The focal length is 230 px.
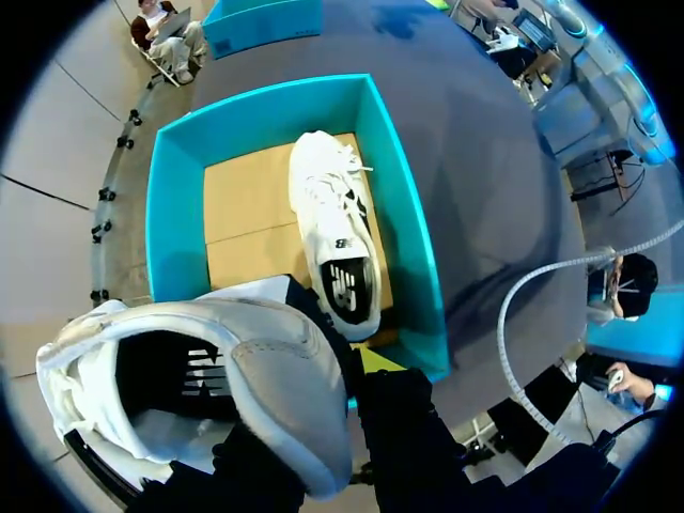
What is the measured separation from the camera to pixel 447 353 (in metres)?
0.197

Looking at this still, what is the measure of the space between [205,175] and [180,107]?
0.886 feet

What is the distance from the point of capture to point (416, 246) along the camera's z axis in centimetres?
22.1

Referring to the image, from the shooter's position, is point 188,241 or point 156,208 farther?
point 188,241

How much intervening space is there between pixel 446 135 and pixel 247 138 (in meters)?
0.373

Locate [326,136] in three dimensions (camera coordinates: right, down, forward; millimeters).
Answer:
(-19, -177, 284)

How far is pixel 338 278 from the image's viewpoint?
0.286m

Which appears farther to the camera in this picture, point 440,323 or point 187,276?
point 187,276

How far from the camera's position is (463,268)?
13.75 inches

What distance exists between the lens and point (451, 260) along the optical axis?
1.145ft

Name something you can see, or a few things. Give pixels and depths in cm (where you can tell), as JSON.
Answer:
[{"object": "held shoe", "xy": [267, 363]}, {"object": "box", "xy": [175, 213], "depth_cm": 24.5}]

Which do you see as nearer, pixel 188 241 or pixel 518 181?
pixel 188 241

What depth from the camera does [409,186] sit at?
0.677ft

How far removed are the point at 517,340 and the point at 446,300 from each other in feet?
0.731

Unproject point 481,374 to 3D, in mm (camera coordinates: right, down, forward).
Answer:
(275, 219, 337)

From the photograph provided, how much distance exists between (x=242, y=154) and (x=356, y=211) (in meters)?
0.243

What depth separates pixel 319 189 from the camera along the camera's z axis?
0.814 ft

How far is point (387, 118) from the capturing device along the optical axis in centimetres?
21.3
